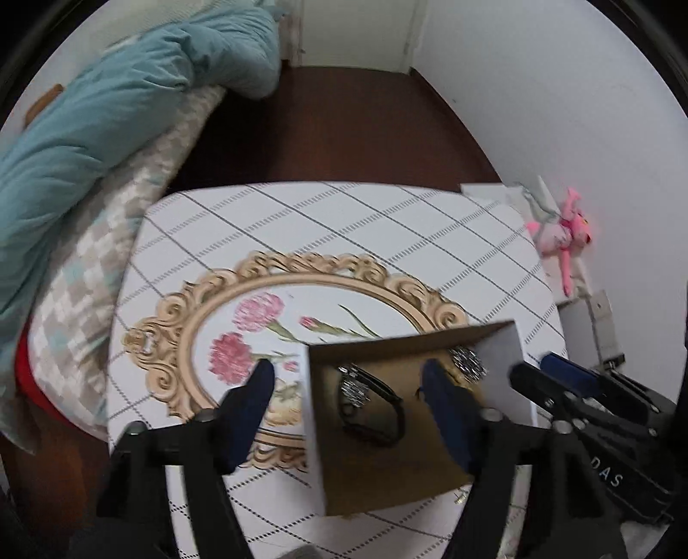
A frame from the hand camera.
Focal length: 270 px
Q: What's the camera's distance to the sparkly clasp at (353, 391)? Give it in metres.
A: 0.218 meters, roughly.
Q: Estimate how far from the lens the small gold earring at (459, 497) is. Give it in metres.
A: 0.186 meters or so.
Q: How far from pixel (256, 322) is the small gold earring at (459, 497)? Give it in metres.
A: About 0.271 meters, straight-line.
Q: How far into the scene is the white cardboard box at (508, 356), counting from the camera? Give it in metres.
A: Somewhere near 0.199 meters.
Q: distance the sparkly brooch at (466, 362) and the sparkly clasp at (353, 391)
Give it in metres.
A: It comes to 0.114 meters.
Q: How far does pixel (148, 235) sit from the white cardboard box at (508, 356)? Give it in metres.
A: 0.422 meters
